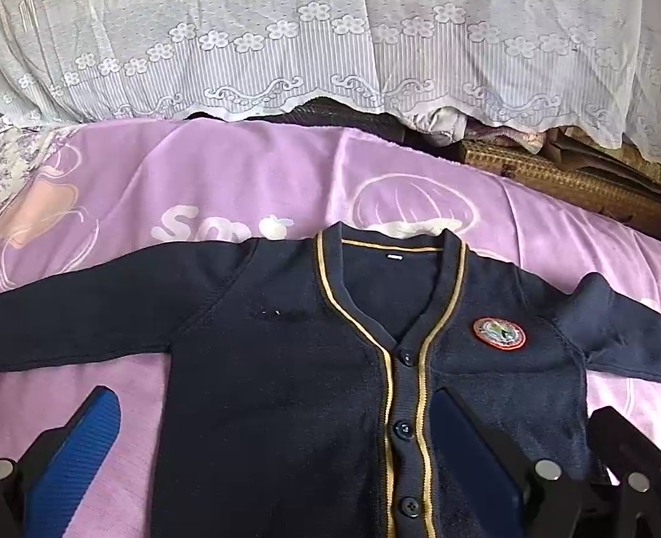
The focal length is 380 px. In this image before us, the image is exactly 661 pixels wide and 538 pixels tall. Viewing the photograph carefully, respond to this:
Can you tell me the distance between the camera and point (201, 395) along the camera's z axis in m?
0.249

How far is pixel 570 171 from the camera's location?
57.8 centimetres

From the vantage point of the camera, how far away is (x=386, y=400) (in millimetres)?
261

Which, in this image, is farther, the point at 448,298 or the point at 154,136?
the point at 154,136

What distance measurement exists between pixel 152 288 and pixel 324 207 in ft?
0.727

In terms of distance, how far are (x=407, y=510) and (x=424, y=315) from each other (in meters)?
0.177

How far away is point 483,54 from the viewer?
498 mm

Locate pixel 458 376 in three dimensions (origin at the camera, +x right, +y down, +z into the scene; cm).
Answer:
(10.3, 8.3, 27.8)

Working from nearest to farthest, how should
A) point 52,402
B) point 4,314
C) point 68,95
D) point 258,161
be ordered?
point 52,402, point 4,314, point 258,161, point 68,95

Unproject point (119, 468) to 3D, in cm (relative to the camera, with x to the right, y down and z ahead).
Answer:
(-13.8, 13.5, 19.9)

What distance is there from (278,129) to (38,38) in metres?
0.574

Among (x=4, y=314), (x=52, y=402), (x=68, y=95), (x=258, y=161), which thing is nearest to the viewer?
(x=52, y=402)

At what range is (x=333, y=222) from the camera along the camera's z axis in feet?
1.411

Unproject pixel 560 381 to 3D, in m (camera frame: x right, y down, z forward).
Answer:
(0.206, 0.094, 0.277)

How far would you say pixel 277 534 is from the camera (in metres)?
0.187

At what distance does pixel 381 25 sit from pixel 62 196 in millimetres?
558

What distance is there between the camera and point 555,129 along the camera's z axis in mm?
578

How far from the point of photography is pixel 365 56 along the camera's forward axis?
55.9 centimetres

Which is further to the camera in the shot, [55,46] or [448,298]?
[55,46]

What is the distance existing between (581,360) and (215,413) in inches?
12.71

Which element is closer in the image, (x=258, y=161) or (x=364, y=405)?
(x=364, y=405)

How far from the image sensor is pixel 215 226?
0.397 m

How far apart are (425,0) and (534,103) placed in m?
0.239
